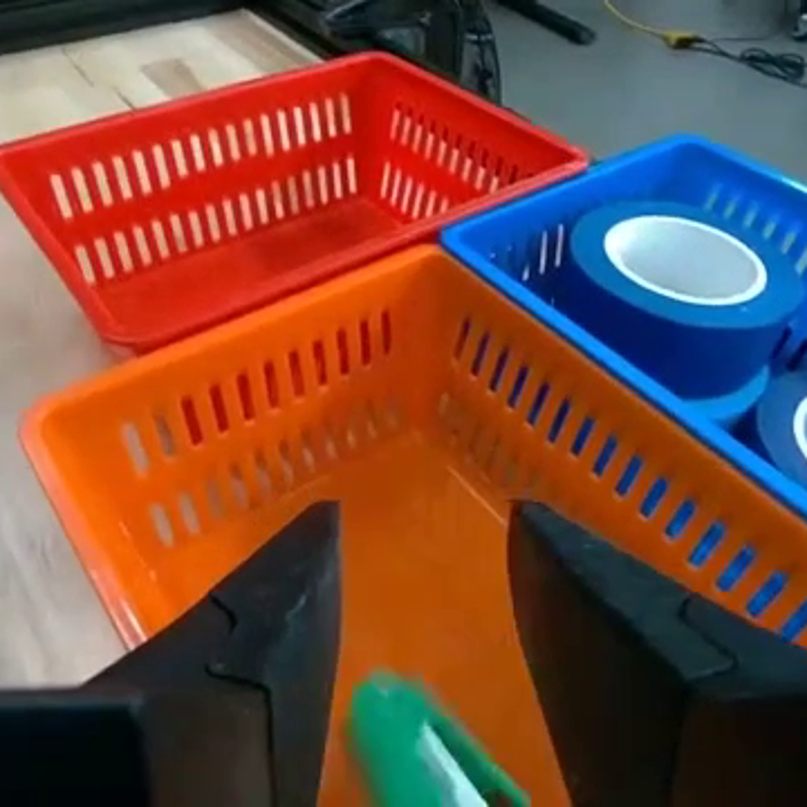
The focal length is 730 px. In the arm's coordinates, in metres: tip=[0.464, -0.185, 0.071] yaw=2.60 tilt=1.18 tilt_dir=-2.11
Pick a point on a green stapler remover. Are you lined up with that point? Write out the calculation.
Green stapler remover: at (418, 752)
Going straight down, the gripper lands at: (417, 702)
Error right in the image: about -0.001 m
Error up in the image: about -0.010 m
Image right, in the arm's axes = (cos(yaw), sin(yaw)) = (cos(2.60), sin(2.60)) = (-0.857, 0.516)
Image up, in the arm's axes = (-sin(yaw), cos(yaw)) = (-0.516, -0.857)
Move = error right * image right + error up * image up = -0.001 * (-0.857, 0.516) + (-0.010) * (-0.516, -0.857) = (0.006, 0.008) m
Target = tip + move = (0.464, -0.185) + (0.006, 0.008) = (0.470, -0.177) m
Length of the move = sqrt(0.006^2 + 0.008^2) = 0.010 m
Lined up (within 0.02 m)? 0.010 < 0.02, so yes
